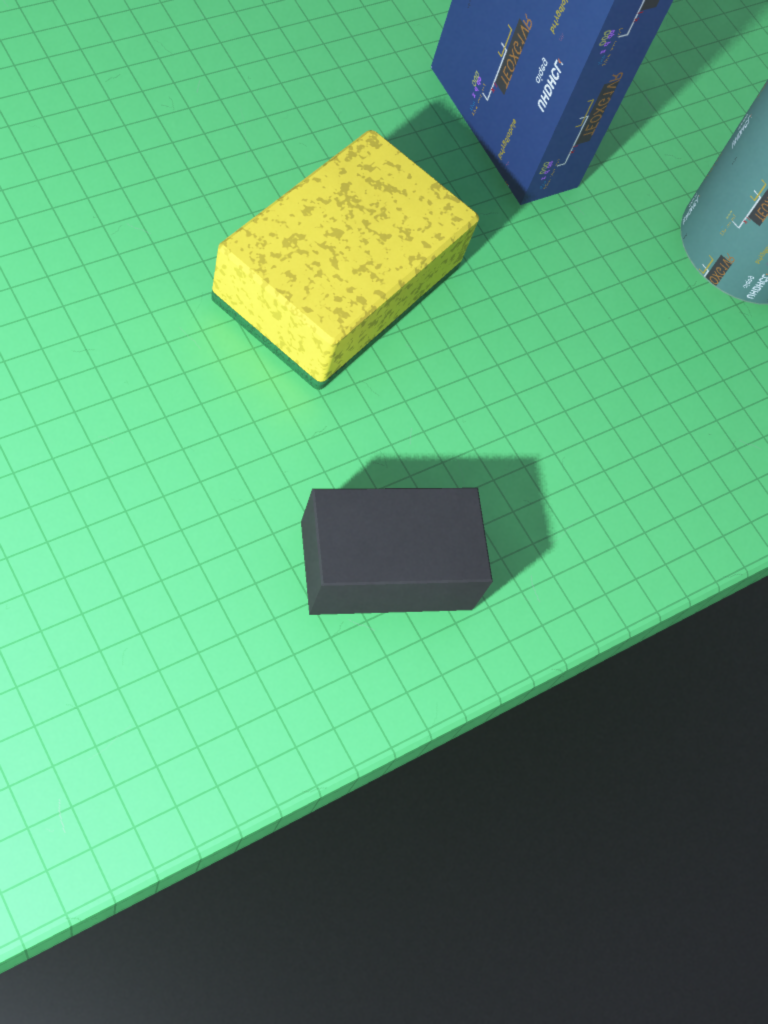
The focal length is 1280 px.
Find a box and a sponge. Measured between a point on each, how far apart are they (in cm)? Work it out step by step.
Box: at (394, 550), depth ~ 50.6 cm
Sponge: at (342, 257), depth ~ 55.5 cm
Gap across the image ~ 12.7 cm
Depth gap = 55.5 - 50.6 = 4.9 cm
Distance = sqrt(gap across the image**2 + depth gap**2) = sqrt(12.7**2 + 4.9**2) = 13.6 cm
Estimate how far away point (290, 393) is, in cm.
56.6
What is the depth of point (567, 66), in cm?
56.8
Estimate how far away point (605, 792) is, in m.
1.22
